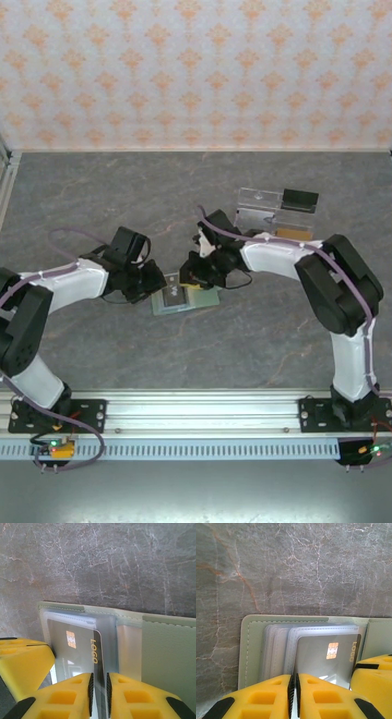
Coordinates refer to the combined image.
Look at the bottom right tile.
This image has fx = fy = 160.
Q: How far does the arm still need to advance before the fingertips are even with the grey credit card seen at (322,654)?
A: around 0.6 in
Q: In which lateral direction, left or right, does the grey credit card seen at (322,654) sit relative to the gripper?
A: right
